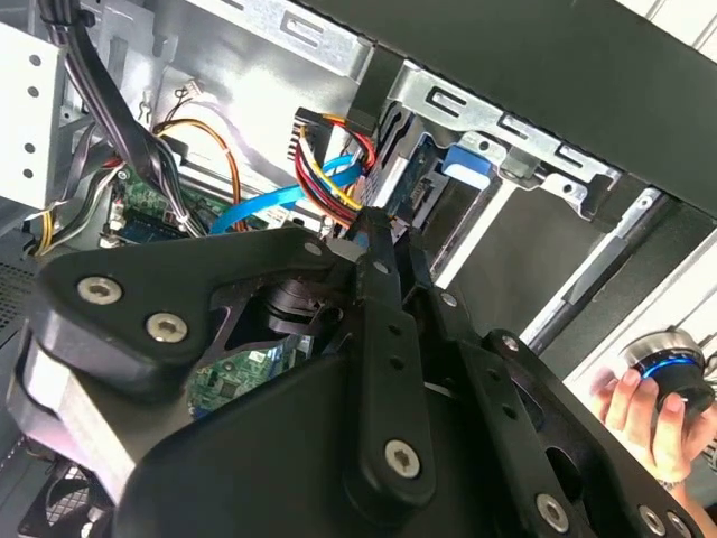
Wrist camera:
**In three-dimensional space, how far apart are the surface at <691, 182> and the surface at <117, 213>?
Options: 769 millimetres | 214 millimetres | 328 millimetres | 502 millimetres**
328 millimetres

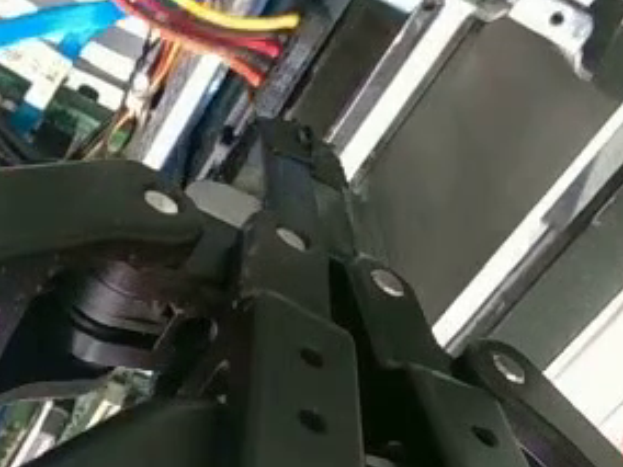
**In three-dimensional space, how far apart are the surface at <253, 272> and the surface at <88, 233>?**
23 millimetres

